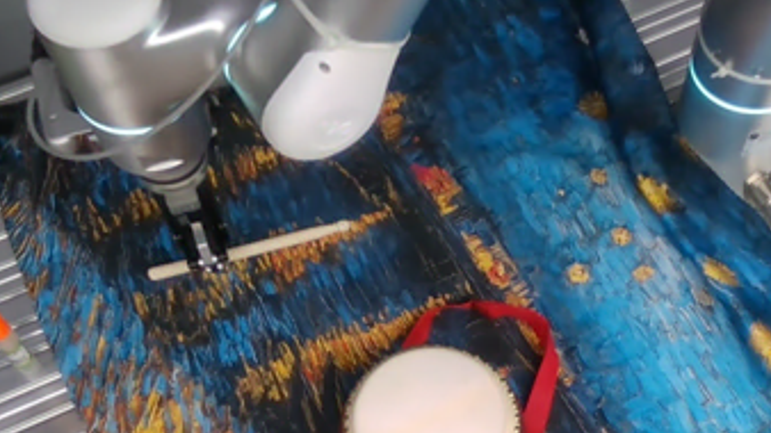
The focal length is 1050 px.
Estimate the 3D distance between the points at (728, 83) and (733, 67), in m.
0.022
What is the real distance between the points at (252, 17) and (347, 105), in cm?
9.6
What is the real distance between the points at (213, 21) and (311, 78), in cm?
9.2
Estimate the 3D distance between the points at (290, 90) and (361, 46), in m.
0.062
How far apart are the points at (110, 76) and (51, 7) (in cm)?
7.3
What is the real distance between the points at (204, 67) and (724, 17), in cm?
50.3
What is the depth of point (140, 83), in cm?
80.3
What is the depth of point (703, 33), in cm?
106.0
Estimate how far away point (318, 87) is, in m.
0.757
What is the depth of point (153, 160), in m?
0.897
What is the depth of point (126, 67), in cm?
78.2
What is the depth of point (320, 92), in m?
0.760
